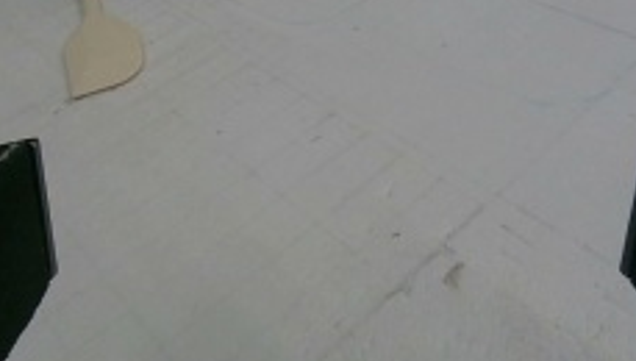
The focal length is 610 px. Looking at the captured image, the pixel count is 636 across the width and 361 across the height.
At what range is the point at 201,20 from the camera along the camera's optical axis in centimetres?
32.9

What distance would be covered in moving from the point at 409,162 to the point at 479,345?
79mm

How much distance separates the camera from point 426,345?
19.2 centimetres

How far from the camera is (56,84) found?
0.982 ft

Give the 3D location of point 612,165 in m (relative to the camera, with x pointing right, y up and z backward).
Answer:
(0.110, 0.006, -0.236)

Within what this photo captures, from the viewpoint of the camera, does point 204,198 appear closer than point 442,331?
No

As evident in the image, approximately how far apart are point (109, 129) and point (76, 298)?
0.09 metres

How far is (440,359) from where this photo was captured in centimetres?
18.9

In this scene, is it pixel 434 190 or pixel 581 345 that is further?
pixel 434 190

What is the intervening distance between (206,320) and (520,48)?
192 mm

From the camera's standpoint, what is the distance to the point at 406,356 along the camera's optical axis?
0.19 metres

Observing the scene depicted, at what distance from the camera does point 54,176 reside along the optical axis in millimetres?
254

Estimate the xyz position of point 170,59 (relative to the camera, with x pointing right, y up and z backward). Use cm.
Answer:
(-7.7, 6.3, -30.6)

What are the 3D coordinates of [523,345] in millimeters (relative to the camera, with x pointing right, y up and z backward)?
(61, -49, -191)

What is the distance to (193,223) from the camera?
232 mm

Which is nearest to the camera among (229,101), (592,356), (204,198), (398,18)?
(592,356)

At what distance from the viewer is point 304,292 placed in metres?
0.21

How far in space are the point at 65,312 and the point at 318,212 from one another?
97 mm

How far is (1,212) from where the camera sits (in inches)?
2.85

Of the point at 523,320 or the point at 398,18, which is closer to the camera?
the point at 523,320

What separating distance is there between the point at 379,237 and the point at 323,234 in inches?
0.79

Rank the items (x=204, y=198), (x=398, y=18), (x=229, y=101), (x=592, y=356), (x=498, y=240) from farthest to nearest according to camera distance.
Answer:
1. (x=398, y=18)
2. (x=229, y=101)
3. (x=204, y=198)
4. (x=498, y=240)
5. (x=592, y=356)

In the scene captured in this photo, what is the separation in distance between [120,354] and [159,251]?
0.04 metres
